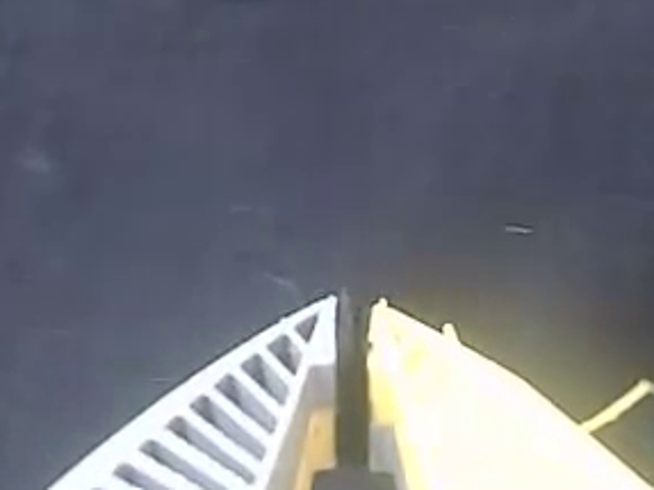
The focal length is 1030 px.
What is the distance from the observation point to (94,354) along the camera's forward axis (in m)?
0.21

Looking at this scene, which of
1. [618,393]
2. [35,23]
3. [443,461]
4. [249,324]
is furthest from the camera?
[35,23]

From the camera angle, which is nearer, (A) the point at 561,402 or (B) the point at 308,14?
(A) the point at 561,402

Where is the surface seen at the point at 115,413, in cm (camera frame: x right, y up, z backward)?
(-4.0, -3.2, -20.6)

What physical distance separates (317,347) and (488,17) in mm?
102

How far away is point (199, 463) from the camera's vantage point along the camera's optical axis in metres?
0.10

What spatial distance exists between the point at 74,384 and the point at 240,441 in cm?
11.5

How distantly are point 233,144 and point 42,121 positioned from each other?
4.3 centimetres

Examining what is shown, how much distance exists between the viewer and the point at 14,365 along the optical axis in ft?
0.70

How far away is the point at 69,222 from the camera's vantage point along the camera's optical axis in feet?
0.70

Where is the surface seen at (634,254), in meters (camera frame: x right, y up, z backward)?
(0.054, -0.002, -0.178)

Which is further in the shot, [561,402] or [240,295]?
[240,295]

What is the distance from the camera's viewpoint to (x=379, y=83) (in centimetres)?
19.8

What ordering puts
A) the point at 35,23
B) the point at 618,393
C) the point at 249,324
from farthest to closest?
the point at 35,23
the point at 249,324
the point at 618,393

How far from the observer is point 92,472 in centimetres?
9.5

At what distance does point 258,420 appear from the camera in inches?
4.18

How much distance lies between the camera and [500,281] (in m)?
0.18

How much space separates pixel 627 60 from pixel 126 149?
0.10 m

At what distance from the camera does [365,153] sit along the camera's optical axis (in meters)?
0.20

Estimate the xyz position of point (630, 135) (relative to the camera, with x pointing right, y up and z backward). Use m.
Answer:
(0.054, 0.019, -0.181)

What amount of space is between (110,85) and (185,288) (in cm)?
4.6

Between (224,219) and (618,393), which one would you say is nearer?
(618,393)
